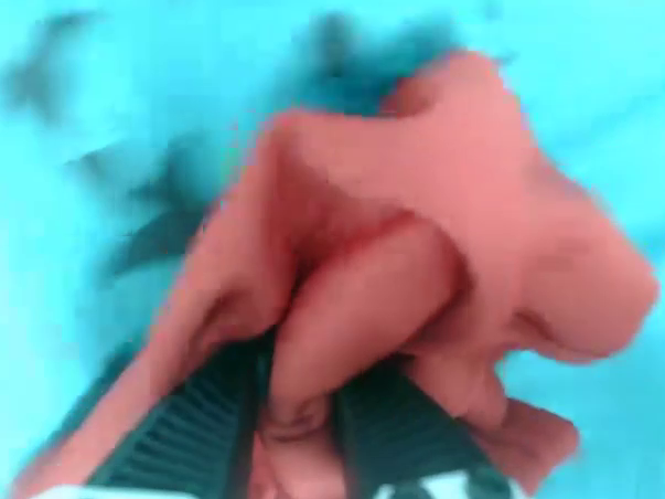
> ok so the point at (535, 123) and the point at (566, 495), which one is further away from the camera in this shot
The point at (566, 495)
> Give an estimate of the distance between the point at (609, 397) and the point at (535, 123).
10.0 centimetres
> The point at (610, 33) further away than the point at (609, 397)? Yes or no?
No
> Does the camera see the point at (0, 294) from a shorter distance than the point at (608, 189)? Yes or no?
No
> Estimate how far the point at (645, 370) lies from the point at (566, 495) in the physical scene.
5.8 centimetres
> Please report the distance between the lens and the point at (645, 370).
17.3 centimetres
> How far is the point at (0, 294) from the point at (610, 33)?
23.6 centimetres
